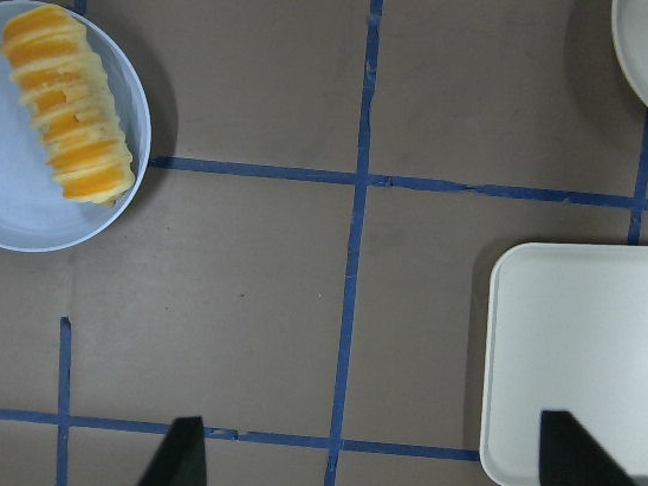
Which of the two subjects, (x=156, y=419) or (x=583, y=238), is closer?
(x=583, y=238)

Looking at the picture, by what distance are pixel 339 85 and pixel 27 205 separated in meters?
0.282

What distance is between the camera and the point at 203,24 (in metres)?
0.446

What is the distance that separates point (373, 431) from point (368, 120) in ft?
0.899

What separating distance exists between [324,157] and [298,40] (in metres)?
0.098

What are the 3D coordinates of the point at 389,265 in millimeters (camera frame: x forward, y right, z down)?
(474, 56, 19)

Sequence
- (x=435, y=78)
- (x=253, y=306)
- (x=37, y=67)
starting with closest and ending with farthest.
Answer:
1. (x=37, y=67)
2. (x=435, y=78)
3. (x=253, y=306)

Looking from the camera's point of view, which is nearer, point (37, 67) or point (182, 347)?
point (37, 67)

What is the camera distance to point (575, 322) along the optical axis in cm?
47.6

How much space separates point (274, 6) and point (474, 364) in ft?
1.143

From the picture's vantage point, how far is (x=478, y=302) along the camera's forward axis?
477mm

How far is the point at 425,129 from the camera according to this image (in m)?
0.456

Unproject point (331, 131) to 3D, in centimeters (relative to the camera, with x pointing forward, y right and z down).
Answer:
(45.7, 0.6, -9.3)

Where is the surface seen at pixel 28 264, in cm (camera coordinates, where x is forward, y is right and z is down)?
(47.9, -25.6, 1.8)

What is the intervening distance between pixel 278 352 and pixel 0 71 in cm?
33.1

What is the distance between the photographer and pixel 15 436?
1.650 ft

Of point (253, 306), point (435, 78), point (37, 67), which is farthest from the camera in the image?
point (253, 306)

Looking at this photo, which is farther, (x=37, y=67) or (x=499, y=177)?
(x=499, y=177)

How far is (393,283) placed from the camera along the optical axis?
0.476 m

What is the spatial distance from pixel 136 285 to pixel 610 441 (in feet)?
1.448

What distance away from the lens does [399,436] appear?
0.498m

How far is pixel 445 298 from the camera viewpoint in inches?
18.80

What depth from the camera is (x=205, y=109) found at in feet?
1.497
